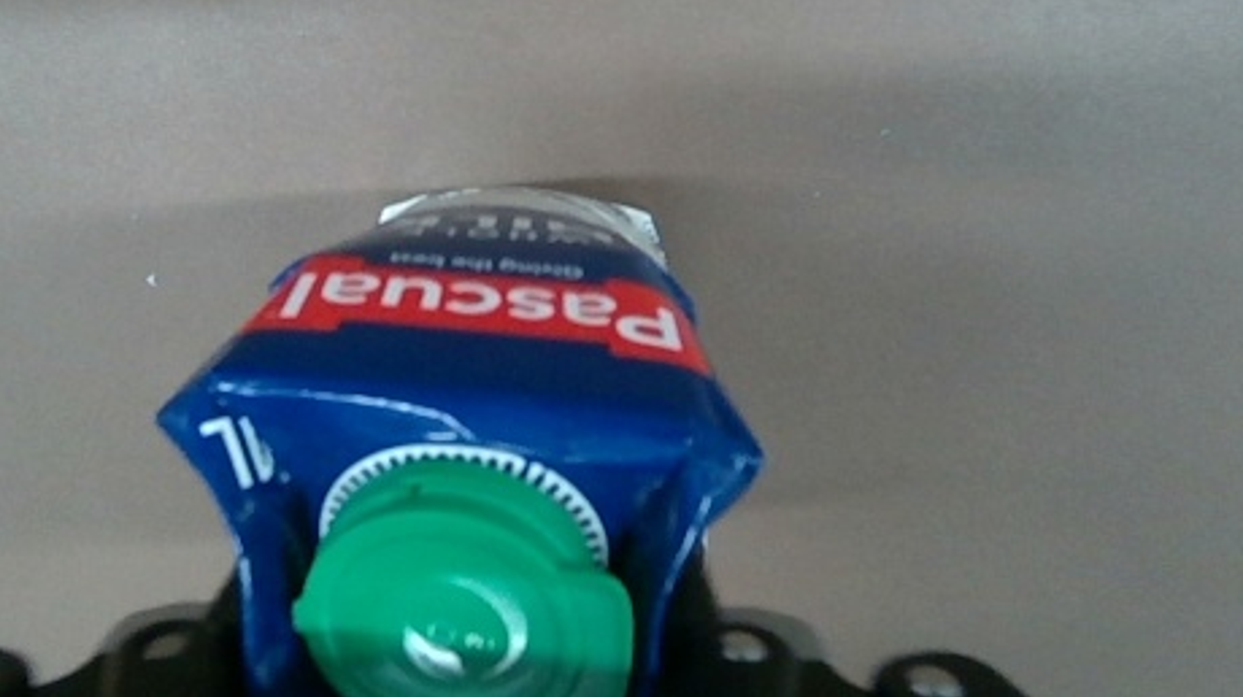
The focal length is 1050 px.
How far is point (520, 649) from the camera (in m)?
0.10
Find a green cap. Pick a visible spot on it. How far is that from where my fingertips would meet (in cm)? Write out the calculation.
Where the fingertips would meet: pixel (477, 596), depth ≈ 16.4 cm
Green cap: pixel (460, 609), depth ≈ 10.3 cm
Ahead = object depth - fingertip depth = 10.3 - 16.4 = -6.1 cm
Right of the fingertips ≈ 0.2 cm
Down from the fingertips ≈ -2.2 cm
Distance = √(ahead² + right² + down²) = √((-6.1)² + 0.2² + (-2.2)²) = 6.5 cm
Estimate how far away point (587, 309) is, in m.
0.13
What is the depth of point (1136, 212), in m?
0.30
